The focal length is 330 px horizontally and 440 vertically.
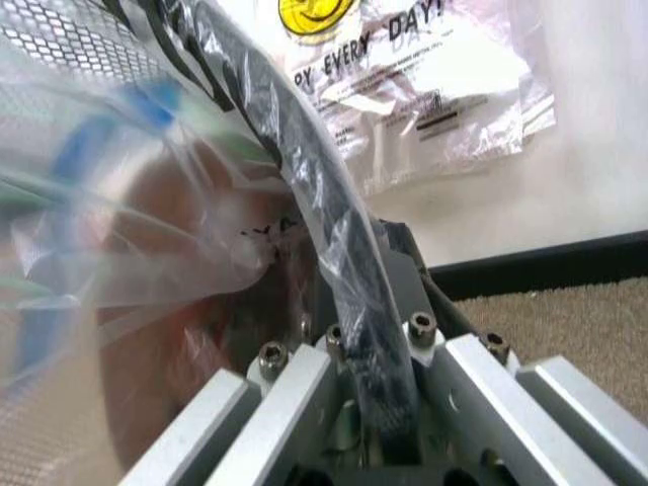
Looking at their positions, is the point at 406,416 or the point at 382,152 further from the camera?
the point at 382,152

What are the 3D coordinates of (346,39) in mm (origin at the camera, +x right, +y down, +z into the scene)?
(26, -157, 337)

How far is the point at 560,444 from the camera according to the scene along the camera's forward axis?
60mm

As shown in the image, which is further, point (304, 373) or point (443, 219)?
point (443, 219)

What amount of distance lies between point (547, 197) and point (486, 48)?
180 millimetres

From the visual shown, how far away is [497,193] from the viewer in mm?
408

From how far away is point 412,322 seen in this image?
0.097 metres

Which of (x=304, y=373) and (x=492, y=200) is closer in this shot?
(x=304, y=373)

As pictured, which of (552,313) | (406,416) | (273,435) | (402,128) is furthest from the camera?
(552,313)

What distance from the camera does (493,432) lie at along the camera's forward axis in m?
0.069

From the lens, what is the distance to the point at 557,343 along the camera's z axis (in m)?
0.387

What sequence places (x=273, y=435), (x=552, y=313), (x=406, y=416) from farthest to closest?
1. (x=552, y=313)
2. (x=406, y=416)
3. (x=273, y=435)

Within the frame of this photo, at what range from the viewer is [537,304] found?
42.9cm

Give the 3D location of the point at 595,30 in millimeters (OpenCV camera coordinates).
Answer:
(250, -146, 299)

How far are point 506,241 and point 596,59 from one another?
0.583 feet

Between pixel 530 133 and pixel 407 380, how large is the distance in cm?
27.9

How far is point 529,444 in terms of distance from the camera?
0.199 feet

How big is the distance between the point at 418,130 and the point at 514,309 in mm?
247

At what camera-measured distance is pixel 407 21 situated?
0.306 metres

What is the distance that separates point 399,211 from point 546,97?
0.630 ft

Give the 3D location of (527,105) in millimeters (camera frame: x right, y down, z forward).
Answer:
(179, -91, 285)

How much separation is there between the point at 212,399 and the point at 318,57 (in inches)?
13.40

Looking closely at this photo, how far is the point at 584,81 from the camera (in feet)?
1.047
